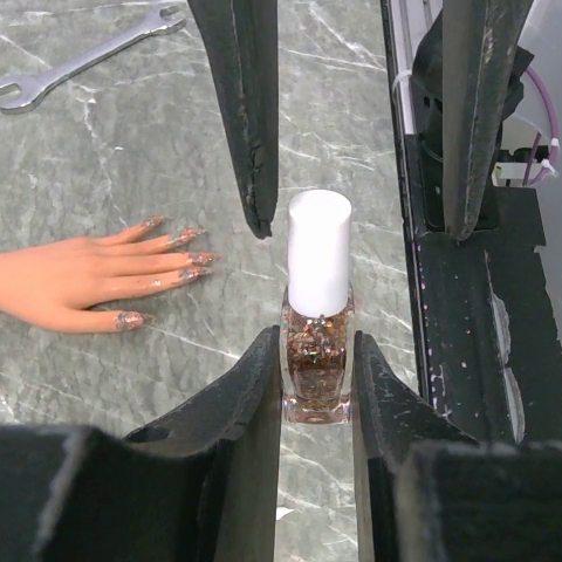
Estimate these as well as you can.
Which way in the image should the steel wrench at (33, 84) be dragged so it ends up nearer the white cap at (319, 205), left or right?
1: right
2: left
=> 1
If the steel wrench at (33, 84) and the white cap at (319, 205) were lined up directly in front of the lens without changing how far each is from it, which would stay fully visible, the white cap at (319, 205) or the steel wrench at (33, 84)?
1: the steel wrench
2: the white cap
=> 2
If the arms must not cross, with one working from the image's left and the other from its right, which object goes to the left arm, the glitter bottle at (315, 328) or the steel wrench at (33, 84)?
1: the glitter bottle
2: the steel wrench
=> 2
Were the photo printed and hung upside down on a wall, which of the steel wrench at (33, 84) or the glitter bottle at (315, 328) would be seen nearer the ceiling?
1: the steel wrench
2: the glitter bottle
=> 2
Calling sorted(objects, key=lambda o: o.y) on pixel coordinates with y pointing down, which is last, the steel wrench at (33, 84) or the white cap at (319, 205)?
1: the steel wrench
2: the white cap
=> 2
